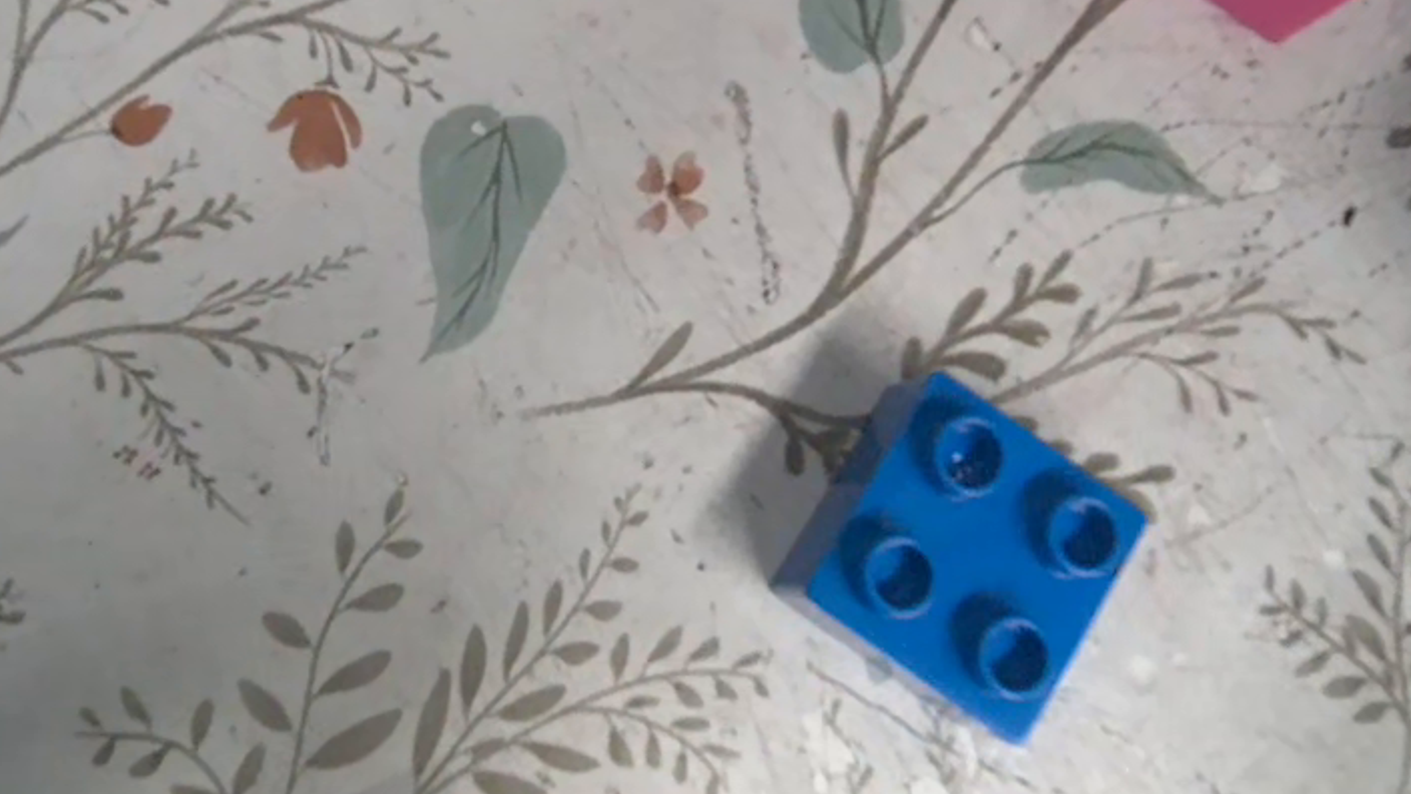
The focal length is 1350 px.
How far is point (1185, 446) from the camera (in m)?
0.185
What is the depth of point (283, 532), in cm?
18.0
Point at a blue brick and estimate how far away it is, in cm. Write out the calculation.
Pixel: (965, 550)
Edges: (842, 467), (1085, 634)
Span in the image = √((1085 - 842)² + (634 - 467)²) = 295 px
Real span ≈ 3.4 cm
Depth = focal length × real span / span in the image = 1350 × 3.4 / 295 = 15.6 cm
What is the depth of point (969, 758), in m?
0.180
